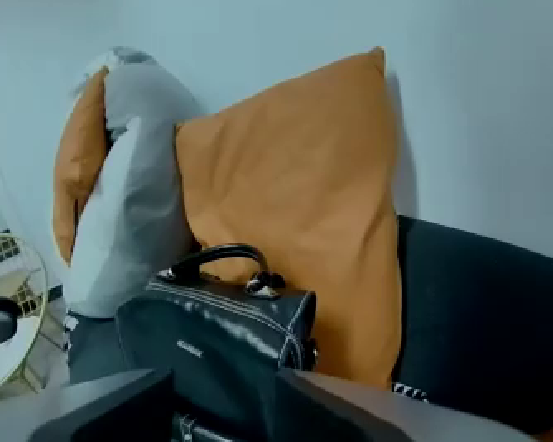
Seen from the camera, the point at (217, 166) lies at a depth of 40cm.
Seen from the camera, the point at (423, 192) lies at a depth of 36cm.
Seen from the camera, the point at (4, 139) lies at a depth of 100cm.
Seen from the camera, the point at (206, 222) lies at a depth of 41cm.
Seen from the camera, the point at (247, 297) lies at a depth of 24cm.
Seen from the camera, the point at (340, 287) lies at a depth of 31cm.
